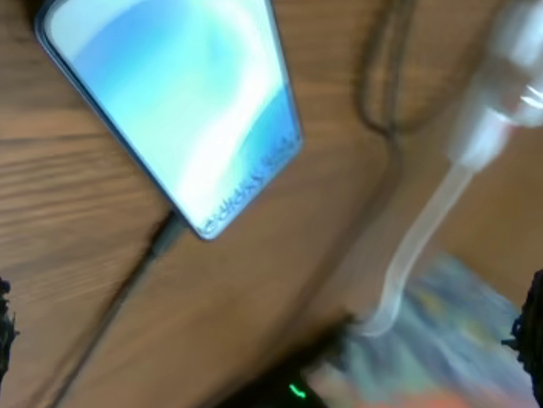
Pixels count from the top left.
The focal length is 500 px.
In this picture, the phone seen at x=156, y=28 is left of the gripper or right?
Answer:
Left!
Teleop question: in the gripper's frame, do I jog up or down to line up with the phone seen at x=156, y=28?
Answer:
Up
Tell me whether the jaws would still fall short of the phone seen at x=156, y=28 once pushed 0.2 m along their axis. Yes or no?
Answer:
no
